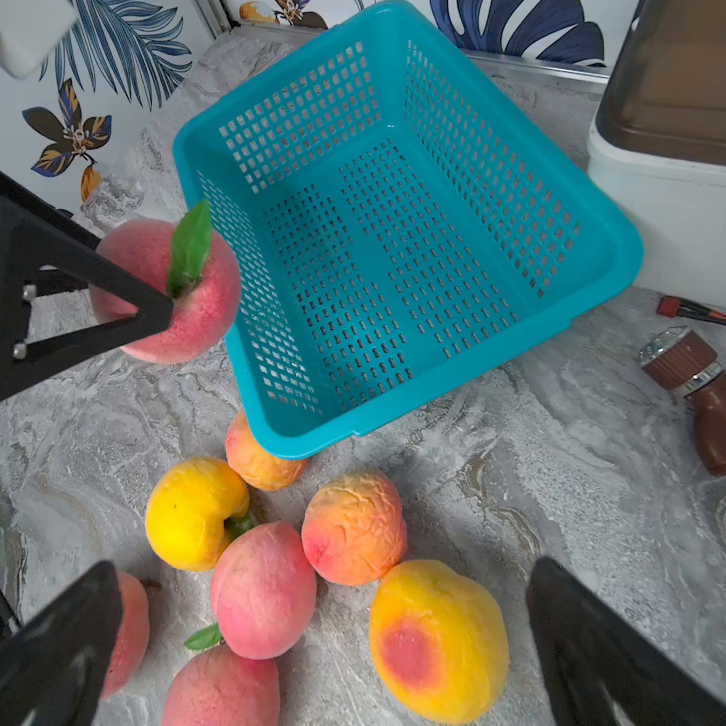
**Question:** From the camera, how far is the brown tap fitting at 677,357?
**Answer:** 27.3cm.

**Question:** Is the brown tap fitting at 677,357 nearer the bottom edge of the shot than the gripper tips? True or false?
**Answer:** False.

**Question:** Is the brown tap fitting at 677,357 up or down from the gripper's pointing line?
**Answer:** Down.

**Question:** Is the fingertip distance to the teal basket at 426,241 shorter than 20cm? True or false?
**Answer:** False.

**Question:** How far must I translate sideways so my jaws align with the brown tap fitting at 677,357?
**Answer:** Right: 22.9cm.

